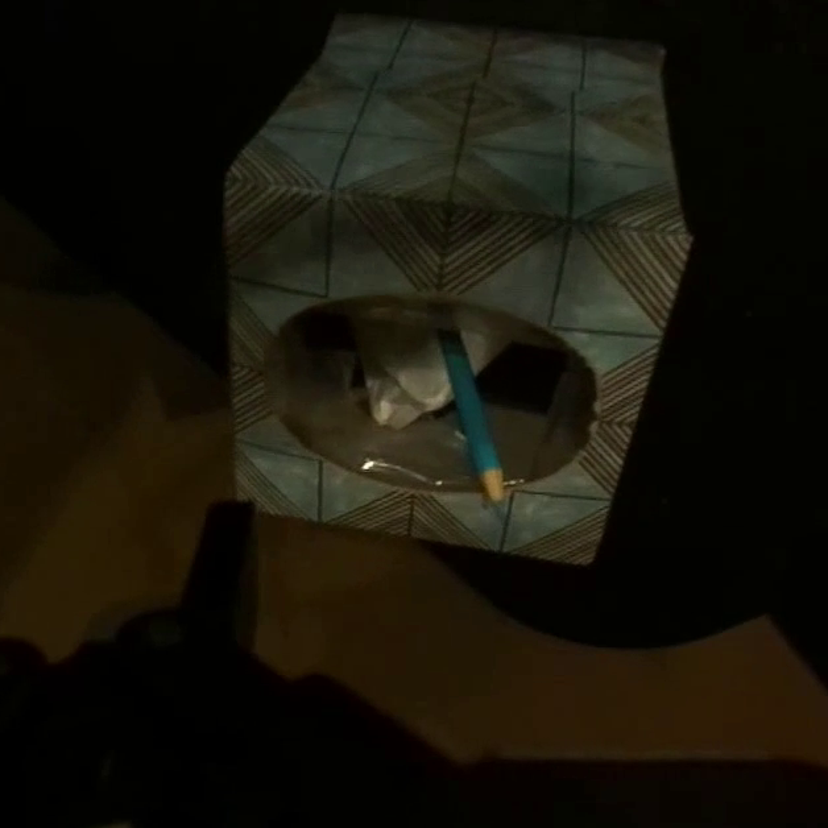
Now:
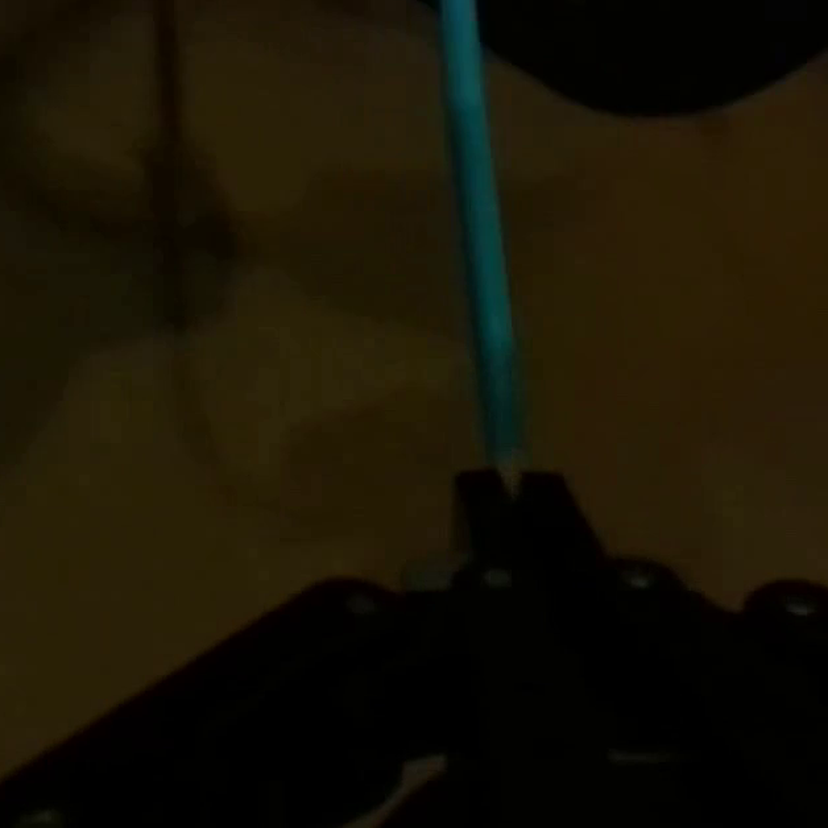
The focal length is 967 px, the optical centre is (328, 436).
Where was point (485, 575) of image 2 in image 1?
on the gripper
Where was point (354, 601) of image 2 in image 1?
on the gripper
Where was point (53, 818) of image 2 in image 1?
on the gripper
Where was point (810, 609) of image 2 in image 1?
on the gripper
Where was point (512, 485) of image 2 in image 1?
on the gripper
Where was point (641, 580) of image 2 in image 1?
on the gripper
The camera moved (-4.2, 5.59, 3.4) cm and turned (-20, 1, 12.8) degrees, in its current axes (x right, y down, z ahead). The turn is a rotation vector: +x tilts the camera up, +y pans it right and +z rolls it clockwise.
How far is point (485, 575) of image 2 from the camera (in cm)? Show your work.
Match in image 1: it moves with the camera, so can't triangulate
Estimated depth ≈ 12.7 cm
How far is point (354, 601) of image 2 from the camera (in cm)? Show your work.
Match in image 1: it moves with the camera, so can't triangulate
Estimated depth ≈ 11.9 cm
